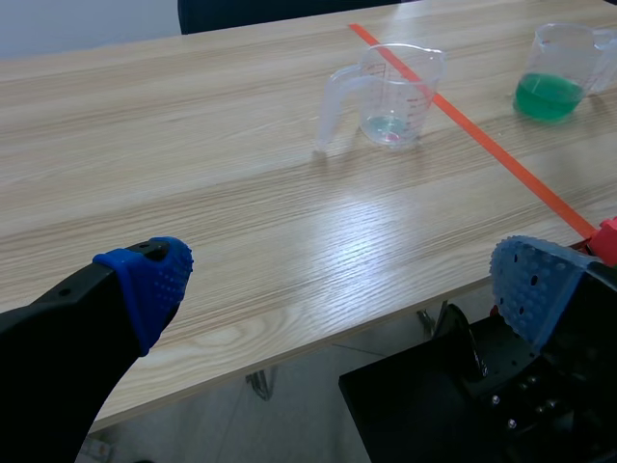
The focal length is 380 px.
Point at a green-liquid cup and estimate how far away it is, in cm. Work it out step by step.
Pixel: (558, 72)
Edge pixels: (559, 119), (574, 24)
Size in pixels = sqrt((574 - 559)^2 + (119 - 24)^2) = 96 px
Real size ≈ 11.1 cm
Distance = focal length * real size / size in pixels = 380 * 11.1 / 96 = 43.9 cm
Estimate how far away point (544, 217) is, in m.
0.38
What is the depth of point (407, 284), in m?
0.33
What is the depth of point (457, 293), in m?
0.33
